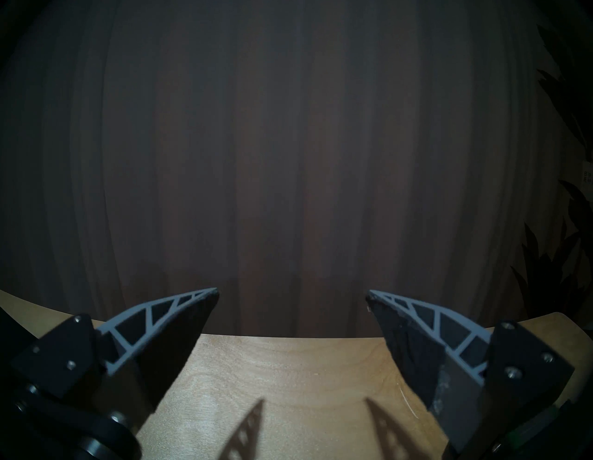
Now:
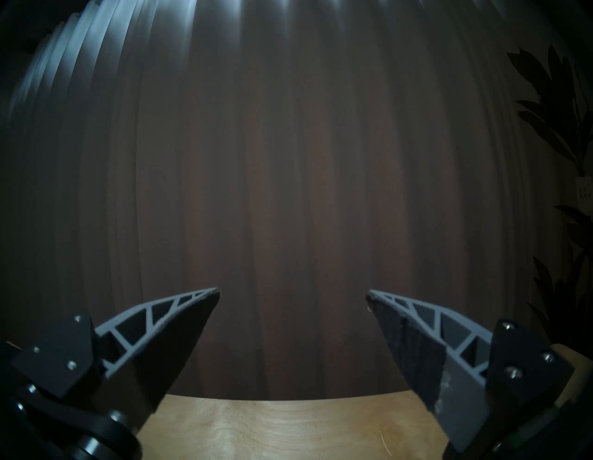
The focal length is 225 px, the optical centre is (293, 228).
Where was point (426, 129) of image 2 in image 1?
[448, 66]
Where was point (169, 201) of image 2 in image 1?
[141, 103]
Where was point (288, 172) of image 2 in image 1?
[287, 81]
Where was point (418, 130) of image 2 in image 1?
[440, 64]
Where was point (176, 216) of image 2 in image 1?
[147, 122]
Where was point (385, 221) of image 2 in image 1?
[388, 156]
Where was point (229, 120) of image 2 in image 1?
[224, 12]
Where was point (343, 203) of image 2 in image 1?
[346, 128]
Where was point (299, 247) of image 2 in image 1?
[290, 173]
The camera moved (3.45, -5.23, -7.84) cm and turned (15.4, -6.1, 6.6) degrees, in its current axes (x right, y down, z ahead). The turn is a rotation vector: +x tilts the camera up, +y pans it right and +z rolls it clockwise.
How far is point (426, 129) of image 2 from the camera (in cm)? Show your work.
Match in image 1: (448, 66)
Lens distortion: too large to triangulate
Depth by eye ~ 75.3 cm
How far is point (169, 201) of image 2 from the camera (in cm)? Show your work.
Match in image 1: (141, 103)
Lens distortion: too large to triangulate
Depth by eye ~ 86.1 cm
